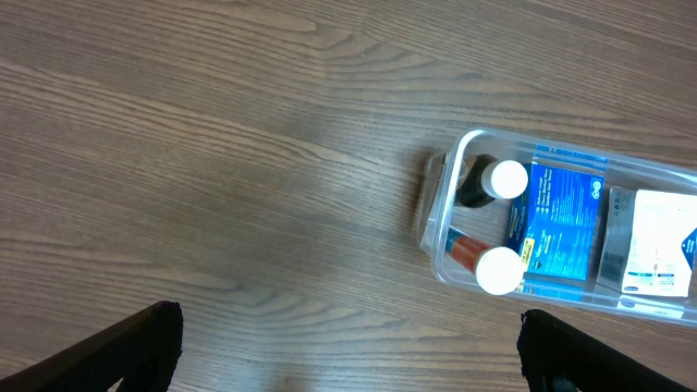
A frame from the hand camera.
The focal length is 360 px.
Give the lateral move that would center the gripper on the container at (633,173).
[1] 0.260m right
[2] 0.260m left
[1] 0.260m right
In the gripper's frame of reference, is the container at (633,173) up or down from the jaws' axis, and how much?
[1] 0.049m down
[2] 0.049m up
[1] 0.049m down
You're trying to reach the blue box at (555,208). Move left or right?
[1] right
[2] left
[1] right
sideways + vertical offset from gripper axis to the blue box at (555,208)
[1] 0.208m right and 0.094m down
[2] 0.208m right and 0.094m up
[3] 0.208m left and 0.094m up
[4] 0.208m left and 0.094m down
[1] 0.208m right and 0.094m down
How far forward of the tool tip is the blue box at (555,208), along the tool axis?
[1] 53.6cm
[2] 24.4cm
[2] 24.4cm
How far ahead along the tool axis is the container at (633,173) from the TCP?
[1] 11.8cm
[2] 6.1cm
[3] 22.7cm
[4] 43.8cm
[3] 22.7cm
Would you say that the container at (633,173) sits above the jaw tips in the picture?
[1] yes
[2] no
[1] yes
